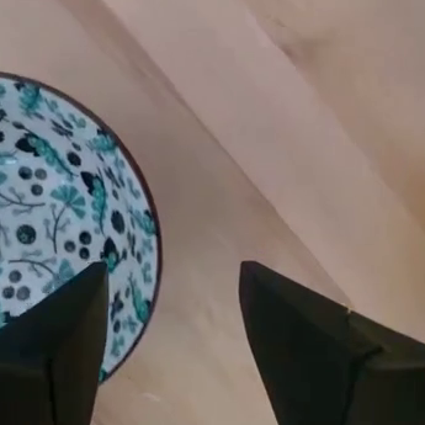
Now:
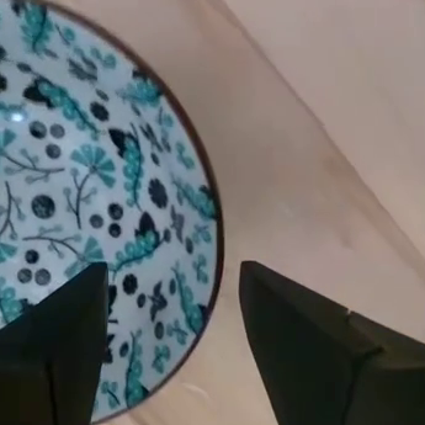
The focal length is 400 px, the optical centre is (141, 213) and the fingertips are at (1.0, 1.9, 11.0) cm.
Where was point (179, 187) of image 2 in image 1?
[131, 214]
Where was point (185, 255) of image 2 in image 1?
[136, 265]
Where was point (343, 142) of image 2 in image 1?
[258, 182]
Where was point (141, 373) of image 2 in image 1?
[102, 360]
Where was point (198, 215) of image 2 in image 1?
[144, 233]
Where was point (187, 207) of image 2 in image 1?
[137, 228]
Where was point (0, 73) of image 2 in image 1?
out of view
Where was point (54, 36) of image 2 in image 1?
[43, 105]
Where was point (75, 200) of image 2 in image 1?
[53, 229]
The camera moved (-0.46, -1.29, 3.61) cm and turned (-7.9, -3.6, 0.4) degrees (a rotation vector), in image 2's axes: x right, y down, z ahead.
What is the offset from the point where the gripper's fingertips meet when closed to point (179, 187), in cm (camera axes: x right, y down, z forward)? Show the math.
Same point in image 1: (131, 214)
Lens distortion: small
Without the rotation = (131, 214) rotated by (7.9, 3.6, -0.4) degrees = (156, 158)
Parallax in y = 158 - 187 = -29 px
Pixels from centre = 158 - 213 = -55 px
Depth = (focal length × move down - pixels from centre × move ahead) / parallax = (400 × (-1.29) - (-55) × 3.61) / (-29) = (-516 - (-198.55)) / (-29) = -317.45 / (-29) = 10.9 cm
Right of the camera = (x - centre x) × depth / focal length = (179 - 141) × 10.9 / 400 = 1.0 cm
Down from the camera = (y - centre y) × depth / focal length = (187 - 213) × 10.9 / 400 = -0.7 cm
Offset = (right, down, depth) - fingertips = (1.0, -0.7, 10.9) - (1.0, 1.9, 11.0) = (0.0, -2.6, -0.1) cm
Is that point where the fingertips would close? no
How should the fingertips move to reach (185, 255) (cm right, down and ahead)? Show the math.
Same point in image 1: (136, 265)
Lens distortion: small
Without the rotation = (136, 265) rotated by (7.9, 3.6, -0.4) degrees = (161, 210)
Parallax in y = 210 - 255 = -45 px
Pixels from centre = 210 - 213 = -3 px
Depth = (focal length × move down - pixels from centre × move ahead) / parallax = (400 × (-1.29) - (-3) × 3.61) / (-45) = (-516 - (-10.83)) / (-45) = -505.17 / (-45) = 11.2 cm
Right of the camera = (x - centre x) × depth / focal length = (185 - 141) × 11.2 / 400 = 1.2 cm
Down from the camera = (y - centre y) × depth / focal length = (255 - 213) × 11.2 / 400 = 1.2 cm
Offset = (right, down, depth) - fingertips = (1.2, 1.2, 11.2) - (1.0, 1.9, 11.0) = (0.2, -0.7, 0.2) cm
Is that point where the fingertips would close? yes
